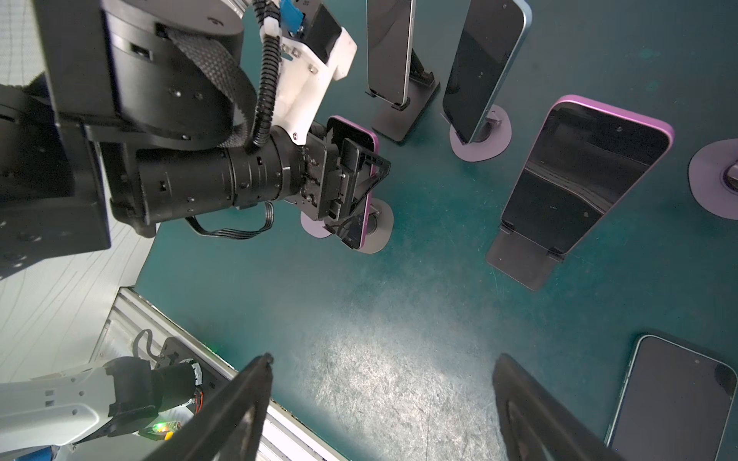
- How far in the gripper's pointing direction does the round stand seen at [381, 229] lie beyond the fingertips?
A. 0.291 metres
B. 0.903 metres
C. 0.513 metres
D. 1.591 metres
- A.
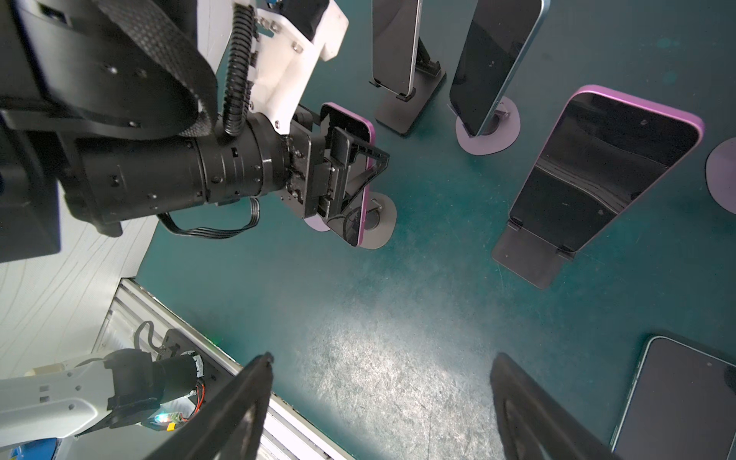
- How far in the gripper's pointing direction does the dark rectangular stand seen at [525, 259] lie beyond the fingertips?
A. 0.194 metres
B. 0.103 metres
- A.
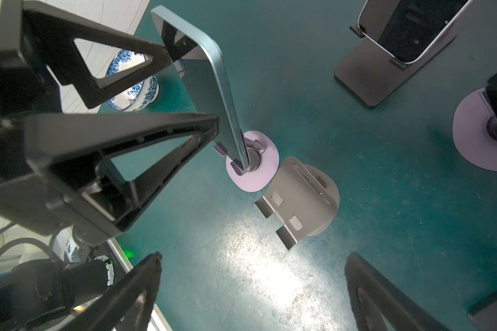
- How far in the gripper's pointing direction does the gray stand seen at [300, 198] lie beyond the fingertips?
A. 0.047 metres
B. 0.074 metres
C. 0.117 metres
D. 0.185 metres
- B.
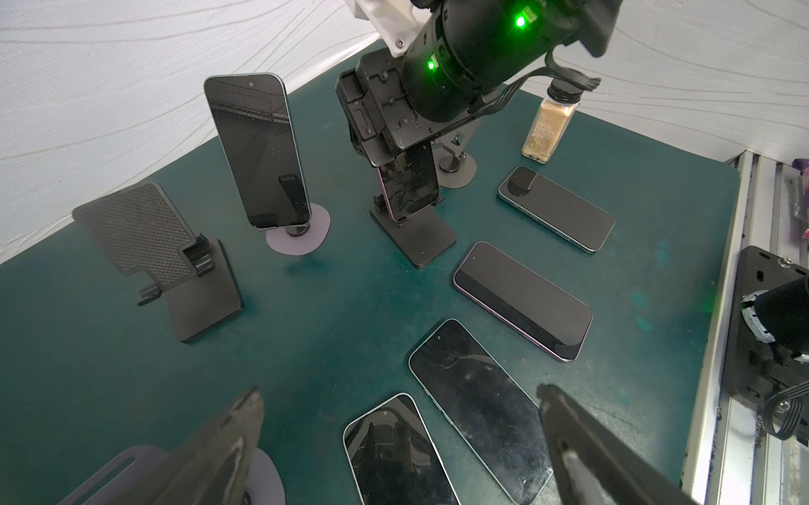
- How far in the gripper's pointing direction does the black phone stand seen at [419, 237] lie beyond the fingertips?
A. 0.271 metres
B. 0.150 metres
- A.
